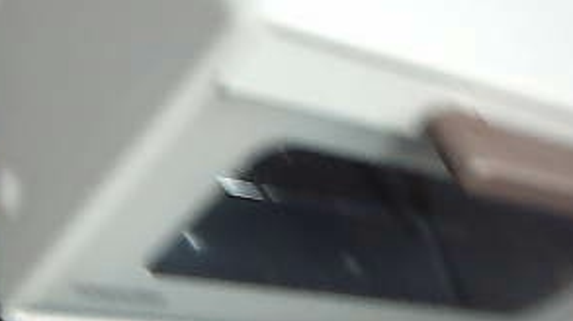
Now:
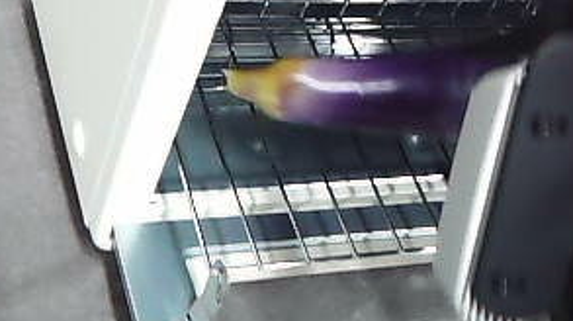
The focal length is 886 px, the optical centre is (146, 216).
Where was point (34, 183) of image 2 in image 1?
out of view
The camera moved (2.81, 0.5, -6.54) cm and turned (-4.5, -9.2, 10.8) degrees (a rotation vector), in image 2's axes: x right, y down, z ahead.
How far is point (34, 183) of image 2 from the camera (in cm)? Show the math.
In image 1: out of view, so can't triangulate
Depth by eye ≈ 47.2 cm
